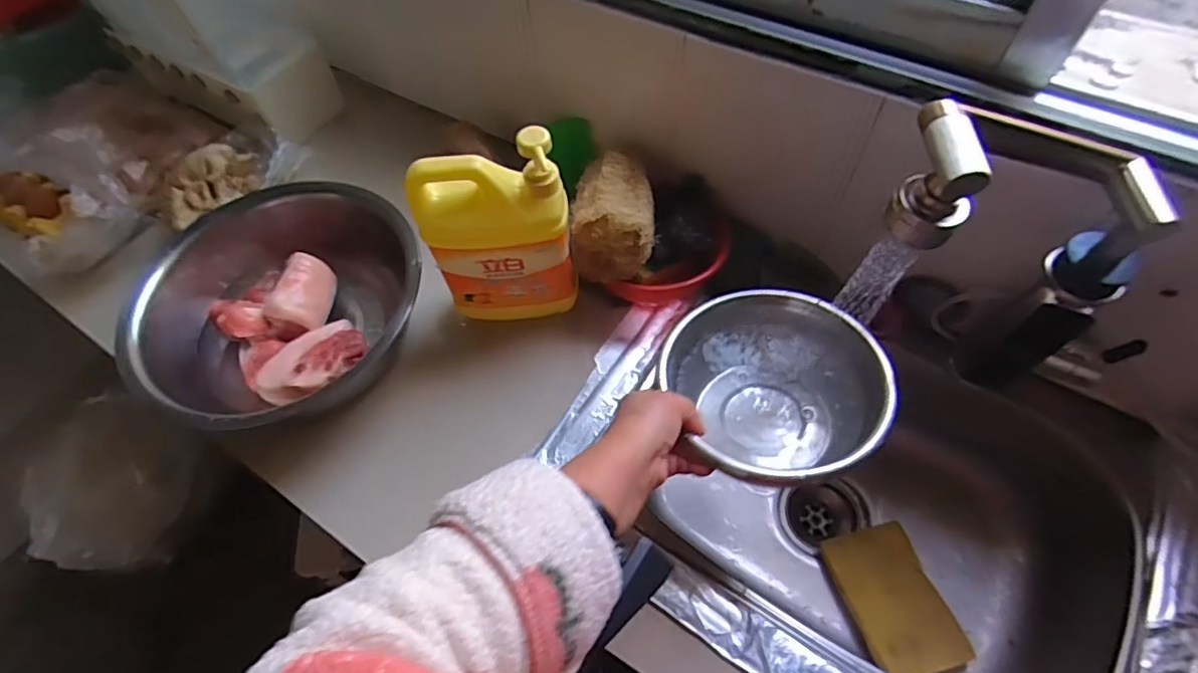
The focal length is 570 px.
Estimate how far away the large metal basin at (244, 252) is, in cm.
65.4
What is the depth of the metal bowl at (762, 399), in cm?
52.6
